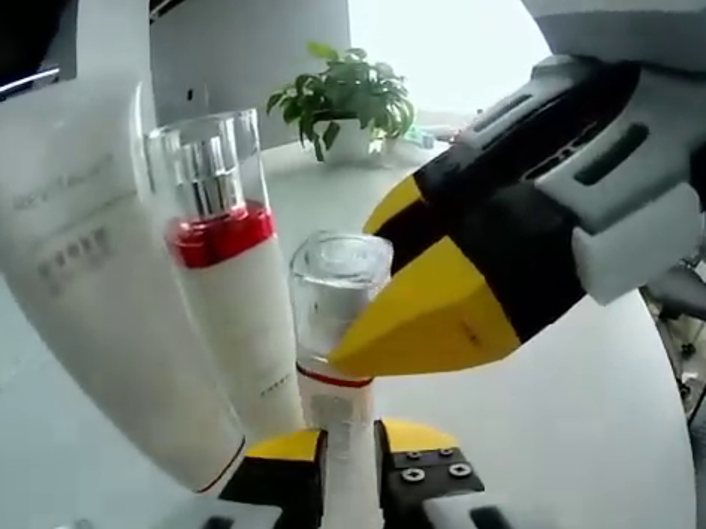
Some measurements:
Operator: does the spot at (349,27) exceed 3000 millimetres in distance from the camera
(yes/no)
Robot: No.
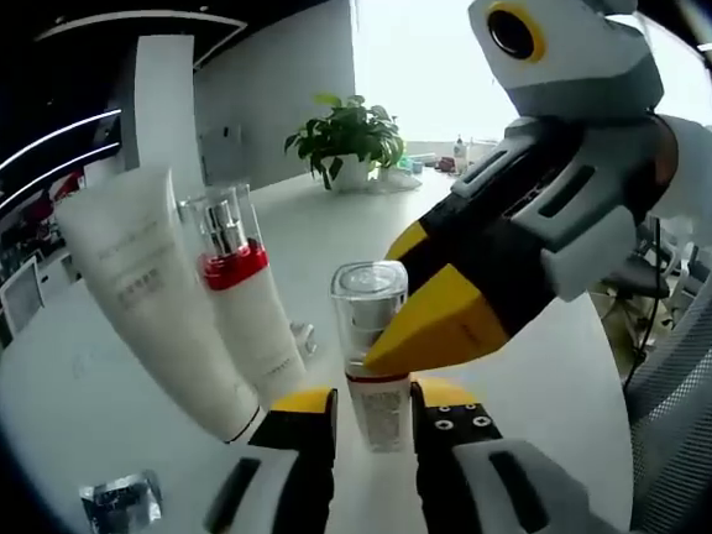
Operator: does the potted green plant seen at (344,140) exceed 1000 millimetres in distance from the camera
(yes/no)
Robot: No.
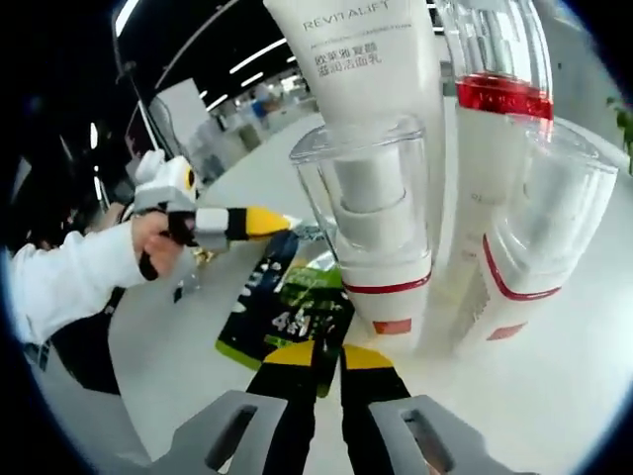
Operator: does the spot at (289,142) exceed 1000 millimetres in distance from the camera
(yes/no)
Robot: No.
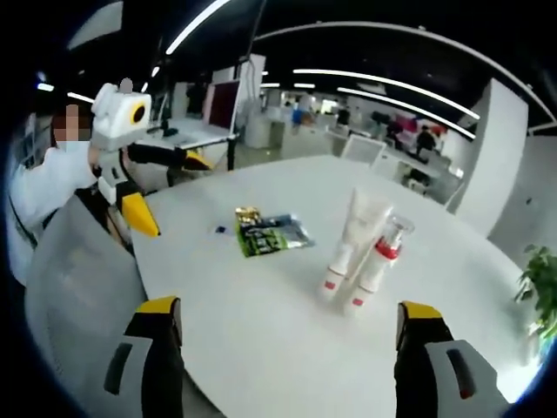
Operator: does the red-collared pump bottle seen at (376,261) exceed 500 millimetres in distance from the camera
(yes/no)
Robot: No.
